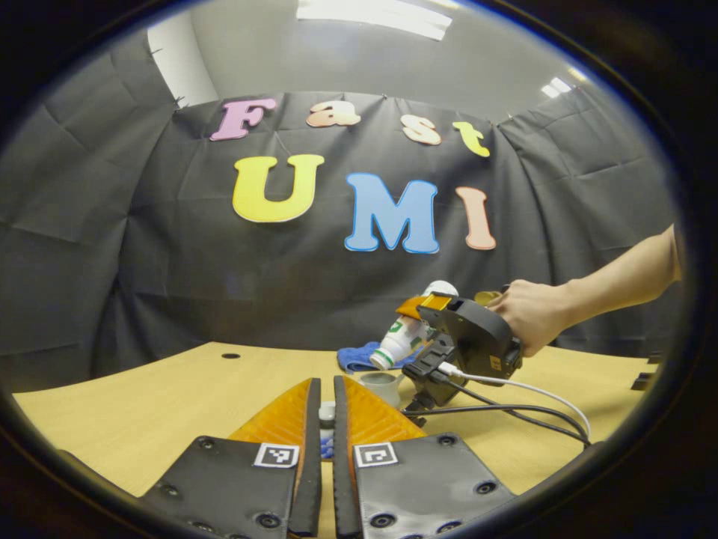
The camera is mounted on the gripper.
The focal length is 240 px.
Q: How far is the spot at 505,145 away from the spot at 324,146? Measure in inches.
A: Around 42.2 inches
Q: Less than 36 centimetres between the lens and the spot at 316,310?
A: No
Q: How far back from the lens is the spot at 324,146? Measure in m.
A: Around 0.848 metres
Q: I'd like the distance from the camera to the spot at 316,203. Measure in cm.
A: Around 80.1 centimetres
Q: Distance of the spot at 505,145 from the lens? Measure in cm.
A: Around 103.1 centimetres
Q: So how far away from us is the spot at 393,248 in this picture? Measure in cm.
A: Around 84.1 centimetres
